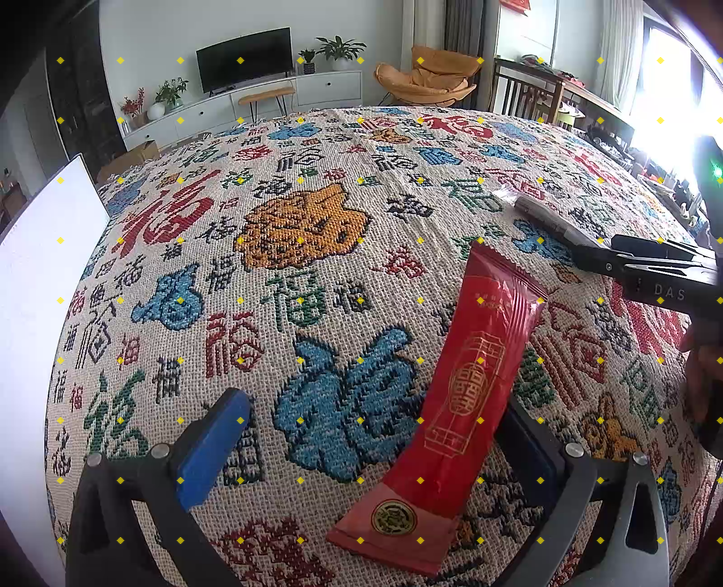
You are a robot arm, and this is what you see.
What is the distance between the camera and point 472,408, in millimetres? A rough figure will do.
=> 80 millimeters.
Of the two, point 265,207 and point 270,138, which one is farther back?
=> Point 270,138.
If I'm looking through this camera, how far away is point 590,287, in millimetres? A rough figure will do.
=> 148 millimeters.
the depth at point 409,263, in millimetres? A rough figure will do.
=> 158 millimeters.
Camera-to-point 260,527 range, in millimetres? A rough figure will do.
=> 78 millimeters.
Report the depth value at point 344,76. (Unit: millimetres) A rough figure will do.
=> 1804 millimeters.
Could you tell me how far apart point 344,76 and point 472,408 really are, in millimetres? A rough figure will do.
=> 2726 millimeters.
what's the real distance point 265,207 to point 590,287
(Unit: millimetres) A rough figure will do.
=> 249 millimeters.
